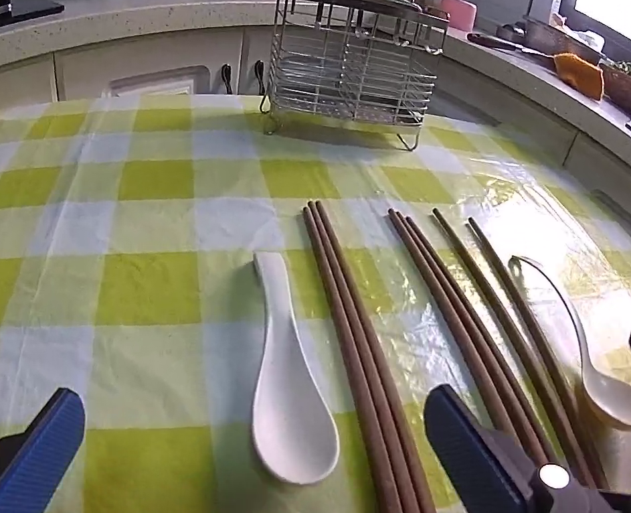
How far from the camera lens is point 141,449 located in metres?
0.151

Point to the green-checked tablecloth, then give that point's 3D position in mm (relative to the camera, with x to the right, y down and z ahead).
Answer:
(124,291), at (-106, 19, 212)

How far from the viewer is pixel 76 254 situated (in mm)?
224

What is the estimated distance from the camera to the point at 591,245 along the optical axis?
1.232 ft

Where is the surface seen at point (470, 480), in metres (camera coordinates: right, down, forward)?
(0.040, 0.053, 0.085)

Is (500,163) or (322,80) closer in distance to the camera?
(322,80)

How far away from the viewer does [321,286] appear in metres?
0.247

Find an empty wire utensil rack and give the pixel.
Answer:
[351,63]

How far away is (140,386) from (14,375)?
0.068 m

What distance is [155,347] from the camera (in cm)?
19.1

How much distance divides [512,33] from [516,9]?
0.552 ft

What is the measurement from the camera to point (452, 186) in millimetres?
386

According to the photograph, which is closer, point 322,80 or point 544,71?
point 322,80

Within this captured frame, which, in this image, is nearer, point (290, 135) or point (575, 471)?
point (575, 471)

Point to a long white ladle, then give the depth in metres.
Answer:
(592,372), 0.229 metres

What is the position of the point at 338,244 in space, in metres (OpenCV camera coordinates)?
(0.015, -0.008, 0.274)

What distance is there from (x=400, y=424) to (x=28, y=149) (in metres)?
0.375

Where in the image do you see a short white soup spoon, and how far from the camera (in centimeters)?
(291, 425), 16.6 centimeters

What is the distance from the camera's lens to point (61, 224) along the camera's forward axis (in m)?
0.242

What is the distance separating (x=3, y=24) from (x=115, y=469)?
541mm

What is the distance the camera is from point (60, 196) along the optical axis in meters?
0.263
